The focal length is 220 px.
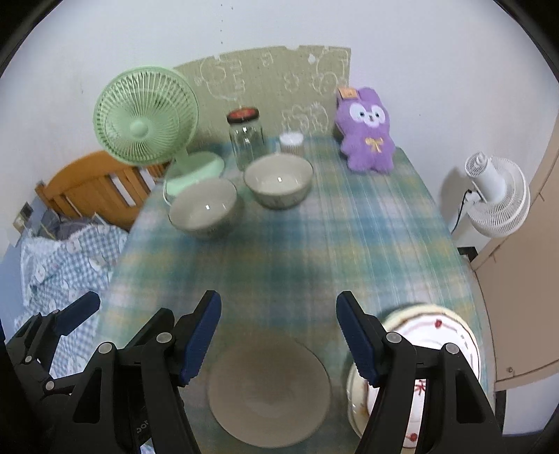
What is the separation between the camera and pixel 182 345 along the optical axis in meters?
0.072

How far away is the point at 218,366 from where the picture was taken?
0.195m

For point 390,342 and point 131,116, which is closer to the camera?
point 390,342

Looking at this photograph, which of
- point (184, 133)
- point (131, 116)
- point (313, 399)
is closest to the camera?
point (313, 399)

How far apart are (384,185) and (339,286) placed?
27.4cm

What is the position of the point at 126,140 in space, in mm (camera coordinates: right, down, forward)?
(-285, -186, 300)

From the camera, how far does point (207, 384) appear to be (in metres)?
0.240

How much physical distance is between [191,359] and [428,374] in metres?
0.098

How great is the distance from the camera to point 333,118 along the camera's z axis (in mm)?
510

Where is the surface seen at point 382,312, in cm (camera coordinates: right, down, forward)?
(15.4, 10.8, 27.9)

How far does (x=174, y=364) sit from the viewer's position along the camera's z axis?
65 mm

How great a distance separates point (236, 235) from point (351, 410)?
33.3 cm

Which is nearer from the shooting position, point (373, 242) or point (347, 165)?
point (373, 242)

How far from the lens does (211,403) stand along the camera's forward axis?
0.545ft

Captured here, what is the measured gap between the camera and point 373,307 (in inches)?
11.25

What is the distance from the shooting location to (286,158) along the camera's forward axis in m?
0.411

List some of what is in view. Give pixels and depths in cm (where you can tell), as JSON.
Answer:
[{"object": "table", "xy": [349, 244], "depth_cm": 35.4}, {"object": "plates", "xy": [451, 332], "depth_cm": 20.0}, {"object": "grey bowl", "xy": [269, 391]}]

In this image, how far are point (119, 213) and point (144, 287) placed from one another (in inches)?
26.67
